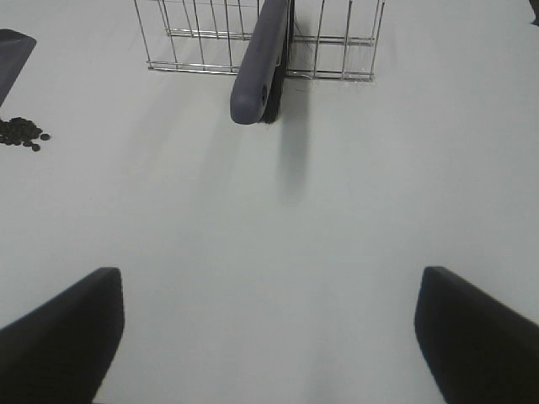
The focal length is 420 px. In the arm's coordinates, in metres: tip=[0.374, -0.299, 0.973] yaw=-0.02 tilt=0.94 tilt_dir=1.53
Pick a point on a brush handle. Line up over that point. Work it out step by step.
Brush handle: at (251, 87)
Where the gripper would land: (255, 401)
Error right in the picture ≈ -0.007 m
Error up in the picture ≈ 0.211 m
Picture right, in the arm's axes = (cos(yaw), sin(yaw)) = (cos(-0.02), sin(-0.02)) = (1.000, -0.020)
Picture up, in the arm's axes = (-sin(yaw), cos(yaw)) = (0.020, 1.000)
Move = error right × picture right + error up × picture up = -0.007 × (1.000, -0.020) + 0.211 × (0.020, 1.000) = (-0.003, 0.211) m
Target = tip + move = (0.374, -0.299) + (-0.003, 0.211) = (0.371, -0.088) m
Length of the move = √((-0.003)² + 0.211²) = 0.211 m
Lined up before the move (within 0.02 m)? 0.211 ≥ 0.02, so no
